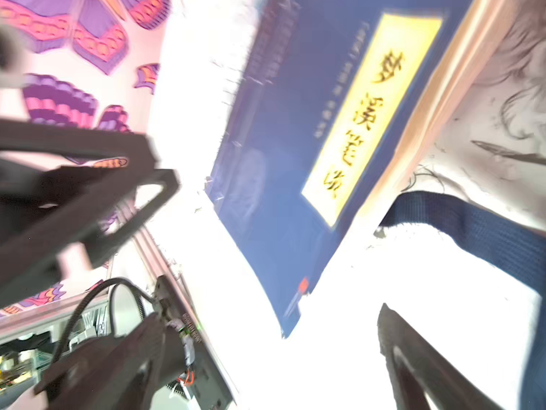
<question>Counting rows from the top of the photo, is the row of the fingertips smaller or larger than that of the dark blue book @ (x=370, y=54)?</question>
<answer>larger</answer>
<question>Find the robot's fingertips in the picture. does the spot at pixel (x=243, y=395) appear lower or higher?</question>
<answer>lower</answer>
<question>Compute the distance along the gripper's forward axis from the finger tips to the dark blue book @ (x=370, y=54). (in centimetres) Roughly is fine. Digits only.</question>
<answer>7</answer>
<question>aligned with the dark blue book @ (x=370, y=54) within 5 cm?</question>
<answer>no</answer>
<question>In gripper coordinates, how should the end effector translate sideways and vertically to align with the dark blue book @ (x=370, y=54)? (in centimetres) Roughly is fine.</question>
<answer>5 to the right; 9 up</answer>
